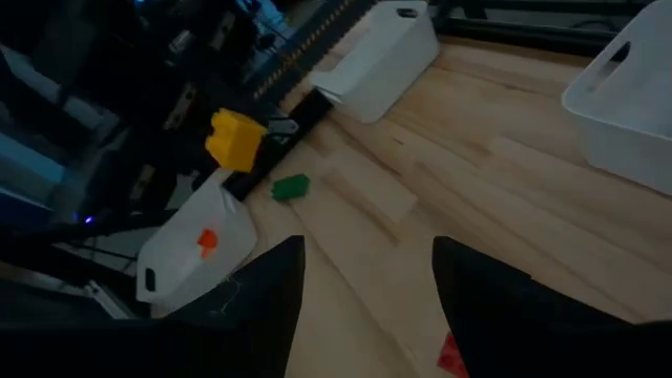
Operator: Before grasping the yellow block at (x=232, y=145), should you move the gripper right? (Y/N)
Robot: N.
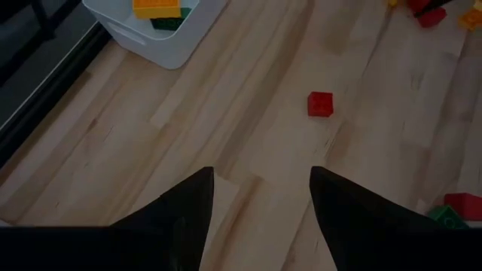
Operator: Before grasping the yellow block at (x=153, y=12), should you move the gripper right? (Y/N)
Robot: N.
